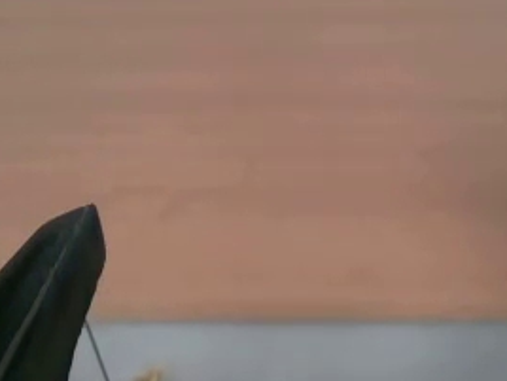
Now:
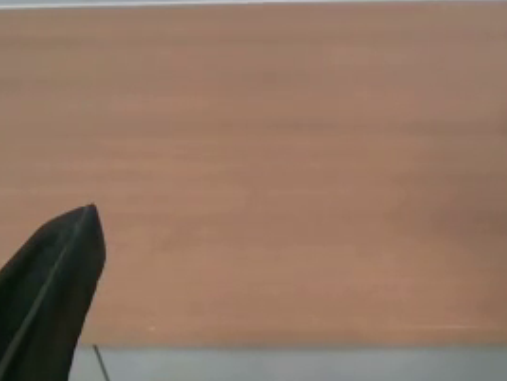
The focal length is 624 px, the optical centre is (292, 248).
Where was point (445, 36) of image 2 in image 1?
[448, 16]
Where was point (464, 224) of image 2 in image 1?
[469, 199]
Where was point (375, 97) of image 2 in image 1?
[377, 75]
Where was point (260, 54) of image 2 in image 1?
[258, 32]
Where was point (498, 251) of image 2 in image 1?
[505, 225]
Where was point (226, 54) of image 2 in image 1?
[224, 32]
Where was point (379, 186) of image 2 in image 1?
[381, 161]
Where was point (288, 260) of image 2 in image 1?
[287, 234]
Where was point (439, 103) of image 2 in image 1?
[443, 80]
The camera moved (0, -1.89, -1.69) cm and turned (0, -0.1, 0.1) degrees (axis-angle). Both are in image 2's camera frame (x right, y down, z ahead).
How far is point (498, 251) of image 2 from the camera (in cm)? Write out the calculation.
In image 1: (505, 225)
Lens distortion: small
Without the rotation = (505, 225) rotated by (0, 0.1, -0.1) degrees = (506, 225)
Shift in y = 225 − 251 = -26 px
Pixels from centre = 225 − 248 = -23 px
Depth = (focal length × move down − pixels from centre × move ahead) ÷ shift = (624 × (-1.89) − (-23) × (-1.69)) ÷ (-26) = (-1179.36 − 38.87) ÷ (-26) = -1218.23 ÷ (-26) = 46.9 cm
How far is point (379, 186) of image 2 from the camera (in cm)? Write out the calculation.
In image 1: (381, 161)
Lens distortion: small
Without the rotation = (381, 161) rotated by (0, 0.1, -0.1) degrees = (382, 161)
Shift in y = 161 − 186 = -25 px
Pixels from centre = 161 − 248 = -87 px
Depth = (focal length × move down − pixels from centre × move ahead) ÷ shift = (624 × (-1.89) − (-87) × (-1.69)) ÷ (-25) = (-1179.36 − 147.03) ÷ (-25) = -1326.39 ÷ (-25) = 53.1 cm
